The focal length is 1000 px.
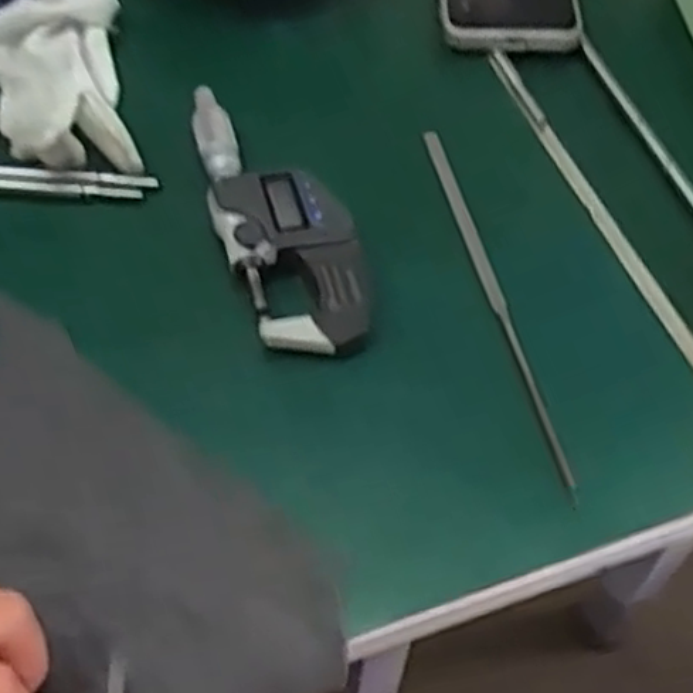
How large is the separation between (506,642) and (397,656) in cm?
27.0

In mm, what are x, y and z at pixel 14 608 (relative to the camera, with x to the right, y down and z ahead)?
(-99, 78, 303)

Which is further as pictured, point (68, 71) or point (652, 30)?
point (652, 30)

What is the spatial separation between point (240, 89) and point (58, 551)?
0.30 m

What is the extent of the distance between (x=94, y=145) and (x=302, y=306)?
0.13 m

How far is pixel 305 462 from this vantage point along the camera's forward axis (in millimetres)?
436

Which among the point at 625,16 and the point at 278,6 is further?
the point at 625,16

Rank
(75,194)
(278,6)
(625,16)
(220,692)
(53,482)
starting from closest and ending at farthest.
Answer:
(220,692) → (53,482) → (75,194) → (278,6) → (625,16)

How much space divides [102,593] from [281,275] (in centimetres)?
15.0

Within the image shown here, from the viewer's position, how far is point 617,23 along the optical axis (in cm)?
58.3

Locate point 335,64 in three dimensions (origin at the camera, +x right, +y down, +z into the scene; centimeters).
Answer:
(-0.6, -15.7, 55.5)

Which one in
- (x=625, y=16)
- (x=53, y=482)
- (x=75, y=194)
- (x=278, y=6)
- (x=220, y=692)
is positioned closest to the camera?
(x=220, y=692)

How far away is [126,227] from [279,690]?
217 millimetres

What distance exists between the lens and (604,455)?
44.5 cm

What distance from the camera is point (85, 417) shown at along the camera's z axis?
1.277 feet

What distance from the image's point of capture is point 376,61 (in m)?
0.56

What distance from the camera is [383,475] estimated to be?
1.418 feet

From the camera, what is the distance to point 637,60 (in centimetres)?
59.1

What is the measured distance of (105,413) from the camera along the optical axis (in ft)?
1.29

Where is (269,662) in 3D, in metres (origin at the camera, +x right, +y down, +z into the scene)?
(-0.025, 0.105, 0.337)

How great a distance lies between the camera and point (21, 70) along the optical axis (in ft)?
1.53

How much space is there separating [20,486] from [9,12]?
0.752 ft

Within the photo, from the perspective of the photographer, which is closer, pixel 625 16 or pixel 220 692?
pixel 220 692
